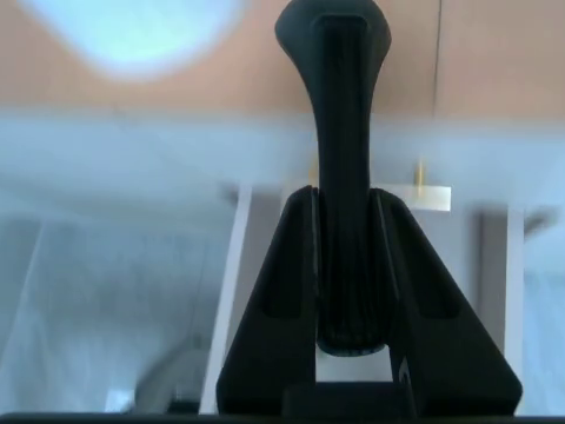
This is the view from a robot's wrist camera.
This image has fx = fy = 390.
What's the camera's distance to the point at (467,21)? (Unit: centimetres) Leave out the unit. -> 19.9
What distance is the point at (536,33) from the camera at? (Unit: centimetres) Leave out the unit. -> 18.7
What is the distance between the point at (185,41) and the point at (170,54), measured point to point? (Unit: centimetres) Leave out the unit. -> 1.3
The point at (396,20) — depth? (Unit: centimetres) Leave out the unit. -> 21.7
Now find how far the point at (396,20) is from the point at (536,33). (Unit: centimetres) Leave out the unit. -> 7.4
